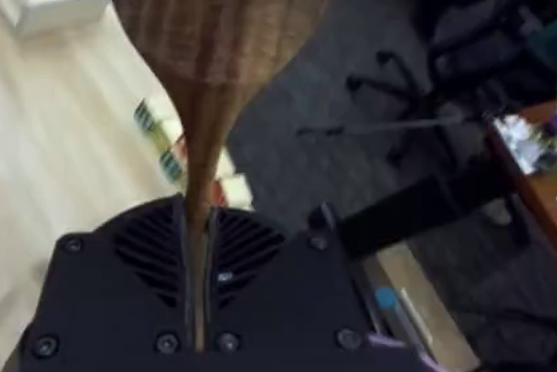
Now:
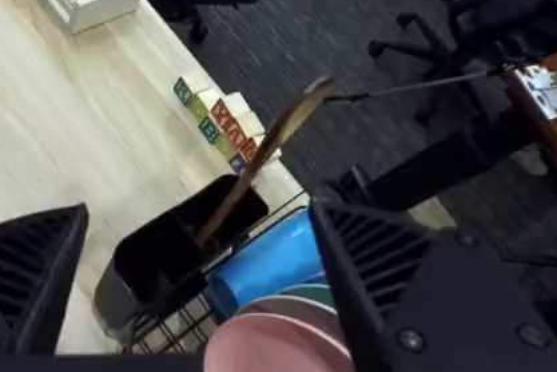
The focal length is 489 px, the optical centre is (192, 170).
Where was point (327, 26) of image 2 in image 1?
[307, 56]
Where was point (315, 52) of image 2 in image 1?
[294, 82]
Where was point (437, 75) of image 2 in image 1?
[412, 116]
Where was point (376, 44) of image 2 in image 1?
[353, 79]
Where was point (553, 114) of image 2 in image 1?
[529, 168]
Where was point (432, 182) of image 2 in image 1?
[402, 226]
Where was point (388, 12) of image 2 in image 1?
[367, 48]
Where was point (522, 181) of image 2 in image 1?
[488, 229]
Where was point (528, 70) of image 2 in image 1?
[506, 121]
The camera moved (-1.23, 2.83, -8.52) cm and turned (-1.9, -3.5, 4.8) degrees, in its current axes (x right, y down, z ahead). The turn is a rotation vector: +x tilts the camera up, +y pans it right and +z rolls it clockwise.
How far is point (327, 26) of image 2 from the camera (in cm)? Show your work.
Match in image 1: (307, 56)
Lens distortion: small
Corrected for the turn = (307, 56) rotated by (1.9, 3.5, -4.8) degrees = (329, 26)
Parallax in x = 329 − 327 = 2 px, too small to triangulate
Depth by eye ≈ 237.0 cm
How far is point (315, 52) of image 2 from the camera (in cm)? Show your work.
Match in image 1: (294, 82)
Lens distortion: small
Corrected for the turn = (294, 82) rotated by (1.9, 3.5, -4.8) degrees = (318, 54)
Parallax in x = 318 − 315 = 3 px, too small to triangulate
Depth by eye ≈ 223.6 cm
